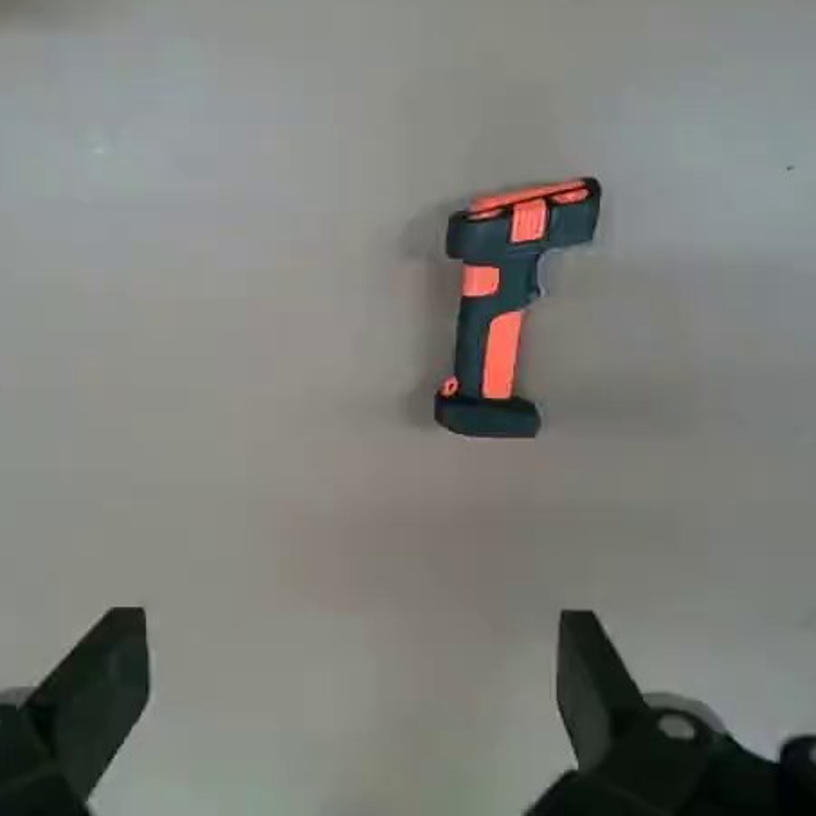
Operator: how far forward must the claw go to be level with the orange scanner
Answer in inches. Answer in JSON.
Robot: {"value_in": 13.7}
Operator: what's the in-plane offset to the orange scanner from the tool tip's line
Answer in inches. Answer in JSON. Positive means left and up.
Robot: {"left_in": -3.3, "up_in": 2.7}
